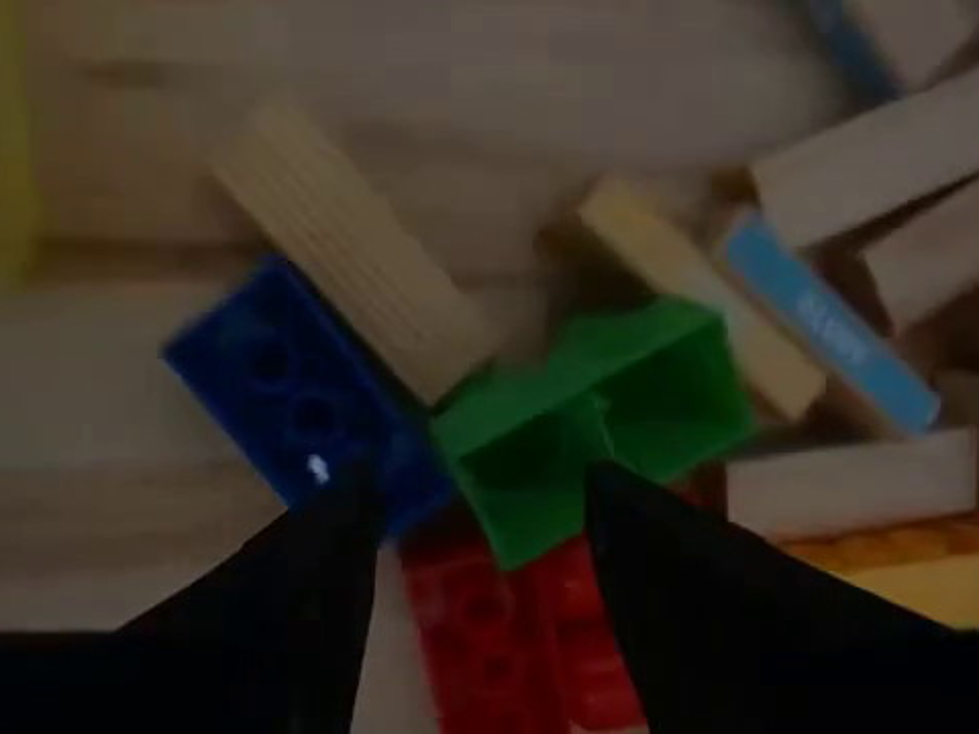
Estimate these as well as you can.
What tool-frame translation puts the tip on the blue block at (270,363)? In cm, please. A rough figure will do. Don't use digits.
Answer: Left by four centimetres, up by one centimetre and forward by four centimetres
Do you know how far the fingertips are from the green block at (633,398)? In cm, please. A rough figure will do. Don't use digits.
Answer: Six centimetres
